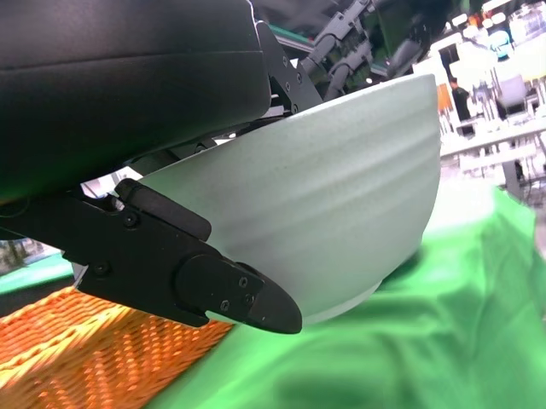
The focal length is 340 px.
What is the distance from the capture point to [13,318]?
12.42 inches

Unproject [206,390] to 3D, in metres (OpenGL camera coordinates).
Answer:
(-0.054, -0.138, -0.248)

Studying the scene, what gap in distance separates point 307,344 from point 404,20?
29.7 cm

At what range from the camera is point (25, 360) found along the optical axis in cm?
18.1

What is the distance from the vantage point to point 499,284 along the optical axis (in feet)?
1.009

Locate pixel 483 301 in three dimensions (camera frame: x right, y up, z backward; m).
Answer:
(0.167, -0.078, -0.271)

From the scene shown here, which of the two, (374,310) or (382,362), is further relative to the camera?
(374,310)

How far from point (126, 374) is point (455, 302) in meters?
0.257

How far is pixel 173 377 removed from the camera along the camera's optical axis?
27.6cm

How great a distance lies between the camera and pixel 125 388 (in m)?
0.243

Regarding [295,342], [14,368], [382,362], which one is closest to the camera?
[14,368]

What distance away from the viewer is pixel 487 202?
475mm

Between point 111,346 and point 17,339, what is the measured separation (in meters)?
0.158

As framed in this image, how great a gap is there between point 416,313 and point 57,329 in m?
0.342

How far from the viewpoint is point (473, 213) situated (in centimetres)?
44.7

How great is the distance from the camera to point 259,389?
22.9cm

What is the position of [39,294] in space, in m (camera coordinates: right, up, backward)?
(-0.533, -0.198, -0.739)

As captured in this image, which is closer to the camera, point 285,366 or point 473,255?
point 285,366

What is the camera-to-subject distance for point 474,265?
0.318 m

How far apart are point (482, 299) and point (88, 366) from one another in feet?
0.973

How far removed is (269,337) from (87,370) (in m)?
0.140

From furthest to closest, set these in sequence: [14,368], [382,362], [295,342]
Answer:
[295,342], [382,362], [14,368]
